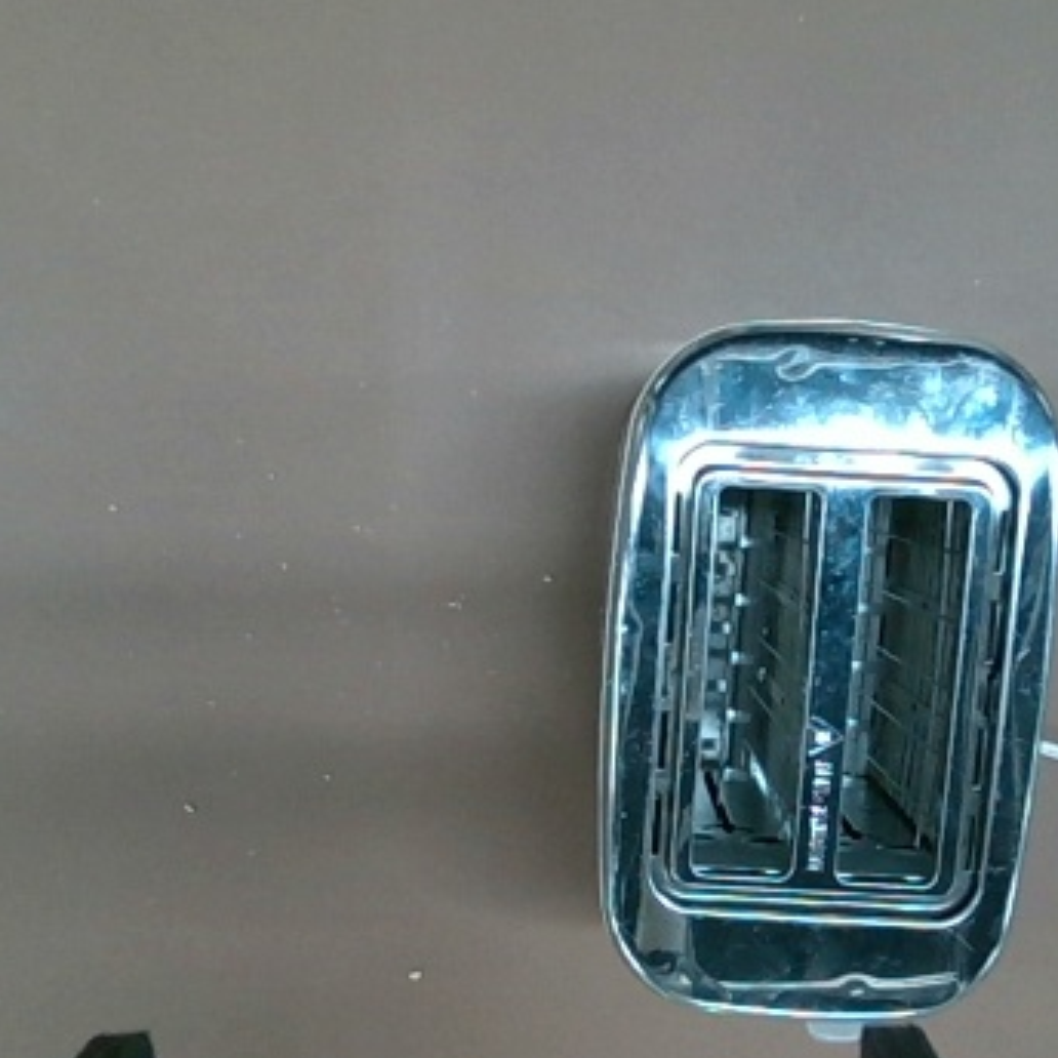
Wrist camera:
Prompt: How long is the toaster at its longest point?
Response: Around 24.6 cm.

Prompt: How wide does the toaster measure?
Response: Around 15.6 cm.

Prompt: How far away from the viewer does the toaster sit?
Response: Around 41.9 cm.

